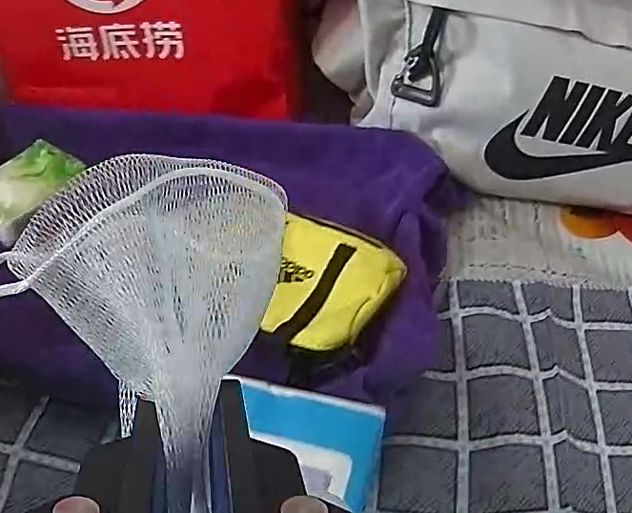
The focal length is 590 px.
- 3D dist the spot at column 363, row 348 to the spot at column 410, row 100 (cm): 17.7
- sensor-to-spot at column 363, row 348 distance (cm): 26.5
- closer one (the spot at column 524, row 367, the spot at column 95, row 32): spot at column 524, row 367
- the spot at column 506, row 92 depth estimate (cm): 34.0
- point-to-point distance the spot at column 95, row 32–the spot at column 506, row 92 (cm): 27.4
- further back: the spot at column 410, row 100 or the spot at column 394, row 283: spot at column 410, row 100
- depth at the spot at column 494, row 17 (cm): 32.3
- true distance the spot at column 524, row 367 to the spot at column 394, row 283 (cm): 8.6
